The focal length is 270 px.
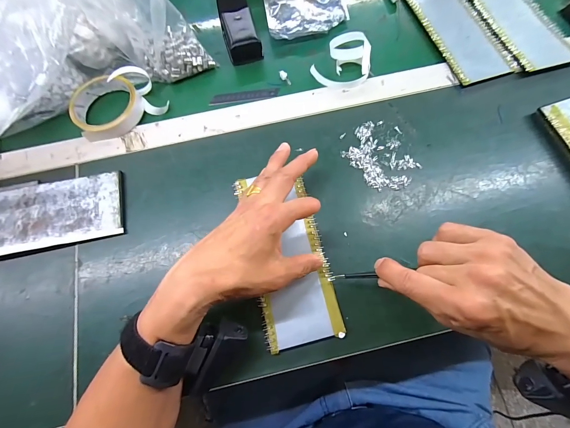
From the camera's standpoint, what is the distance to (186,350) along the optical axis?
0.719 feet

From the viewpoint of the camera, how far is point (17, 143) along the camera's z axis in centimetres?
37.9

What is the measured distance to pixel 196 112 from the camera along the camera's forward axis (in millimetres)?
389

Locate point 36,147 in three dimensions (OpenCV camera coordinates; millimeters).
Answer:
(-338, -90, 364)

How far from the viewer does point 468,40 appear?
0.39 metres

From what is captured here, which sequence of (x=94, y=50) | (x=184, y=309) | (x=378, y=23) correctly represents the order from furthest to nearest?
(x=378, y=23) > (x=94, y=50) > (x=184, y=309)

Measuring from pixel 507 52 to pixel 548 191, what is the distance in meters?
0.21

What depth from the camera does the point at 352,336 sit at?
11.56 inches

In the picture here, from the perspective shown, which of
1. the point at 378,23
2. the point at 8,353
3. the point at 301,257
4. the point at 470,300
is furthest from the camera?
the point at 378,23

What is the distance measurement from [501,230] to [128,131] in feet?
1.62

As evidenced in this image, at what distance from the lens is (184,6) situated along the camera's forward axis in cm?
45.4

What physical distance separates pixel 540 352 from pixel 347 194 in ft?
0.71

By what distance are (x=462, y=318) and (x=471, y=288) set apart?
0.072ft

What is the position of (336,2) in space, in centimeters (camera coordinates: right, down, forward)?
(8.1, -33.5, 42.5)

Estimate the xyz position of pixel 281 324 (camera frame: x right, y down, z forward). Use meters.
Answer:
(-0.004, 0.118, 0.286)

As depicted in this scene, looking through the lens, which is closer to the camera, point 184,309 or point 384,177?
point 184,309

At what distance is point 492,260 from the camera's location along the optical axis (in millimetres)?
194

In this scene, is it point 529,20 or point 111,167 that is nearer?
point 111,167

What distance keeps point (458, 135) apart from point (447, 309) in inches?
10.19

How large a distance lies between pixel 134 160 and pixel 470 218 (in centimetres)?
43.5

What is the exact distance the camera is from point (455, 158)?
34.4 centimetres

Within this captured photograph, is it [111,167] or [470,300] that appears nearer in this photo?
[470,300]

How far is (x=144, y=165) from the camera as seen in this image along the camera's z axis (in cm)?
35.6
